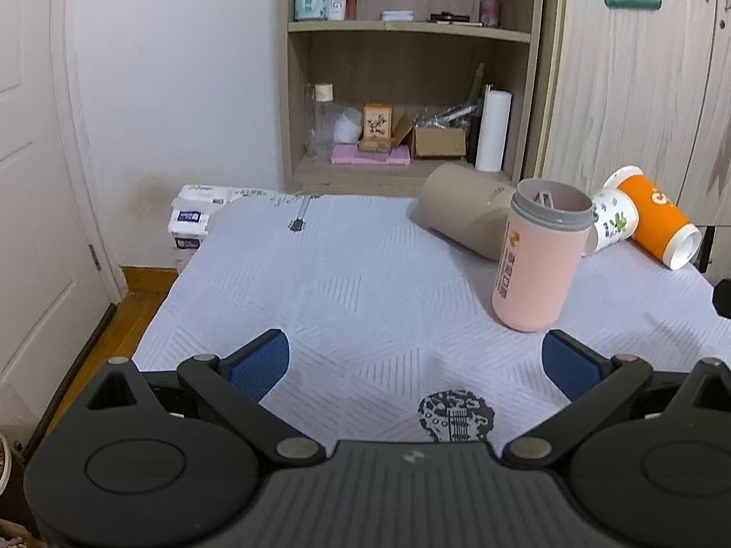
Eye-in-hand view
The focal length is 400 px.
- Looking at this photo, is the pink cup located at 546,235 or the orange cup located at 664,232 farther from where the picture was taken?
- the orange cup
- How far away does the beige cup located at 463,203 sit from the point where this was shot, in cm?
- 38.0 cm
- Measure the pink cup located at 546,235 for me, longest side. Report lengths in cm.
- 12.0 cm
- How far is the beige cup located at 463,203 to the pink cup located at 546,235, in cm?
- 13.5 cm
